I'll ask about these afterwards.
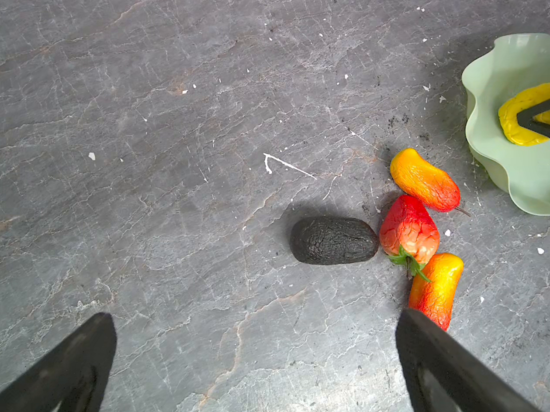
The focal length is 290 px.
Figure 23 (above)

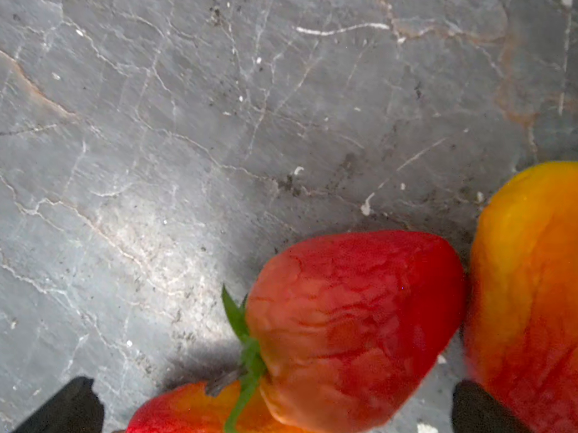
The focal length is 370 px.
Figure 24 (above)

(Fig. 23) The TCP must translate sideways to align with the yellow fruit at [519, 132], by 32.2 centimetres to the right.
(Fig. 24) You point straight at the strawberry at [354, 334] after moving 2.2 centimetres to the right and 0.5 centimetres up.
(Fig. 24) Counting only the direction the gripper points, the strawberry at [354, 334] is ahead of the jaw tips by 1.3 centimetres.
